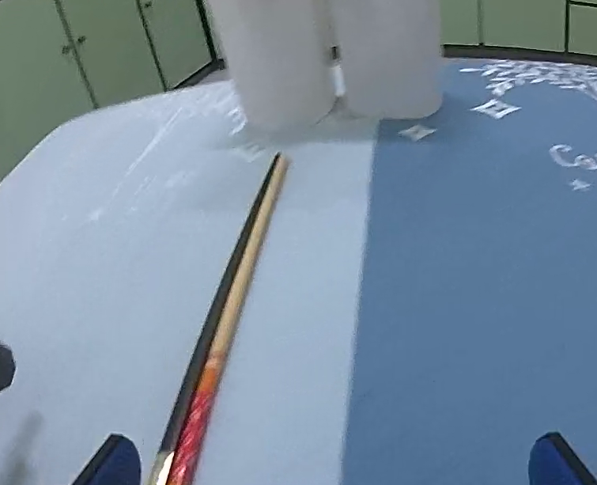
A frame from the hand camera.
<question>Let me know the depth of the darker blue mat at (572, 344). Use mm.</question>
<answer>152mm.</answer>
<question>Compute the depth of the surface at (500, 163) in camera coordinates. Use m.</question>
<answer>0.252m.</answer>
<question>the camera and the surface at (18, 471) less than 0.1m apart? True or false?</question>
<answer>False.</answer>
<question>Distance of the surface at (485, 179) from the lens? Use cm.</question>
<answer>24.3cm.</answer>
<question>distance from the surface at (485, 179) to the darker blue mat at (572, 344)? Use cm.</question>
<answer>11.4cm.</answer>
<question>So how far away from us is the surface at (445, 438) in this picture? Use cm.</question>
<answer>13.6cm.</answer>
